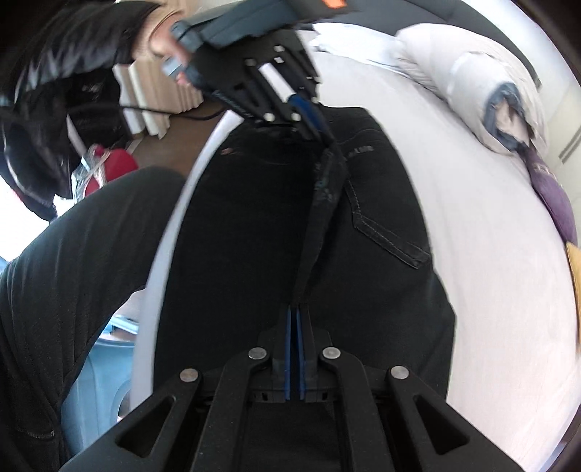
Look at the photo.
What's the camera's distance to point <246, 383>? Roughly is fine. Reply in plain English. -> Roughly 6 cm.
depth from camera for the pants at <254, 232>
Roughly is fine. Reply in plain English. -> 18 cm or so.
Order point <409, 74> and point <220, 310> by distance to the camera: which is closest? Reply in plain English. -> Point <220, 310> is in front.
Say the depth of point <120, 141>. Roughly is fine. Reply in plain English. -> The camera is 76 cm from point <120, 141>.
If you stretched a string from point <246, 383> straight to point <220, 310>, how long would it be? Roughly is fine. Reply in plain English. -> Roughly 10 cm.
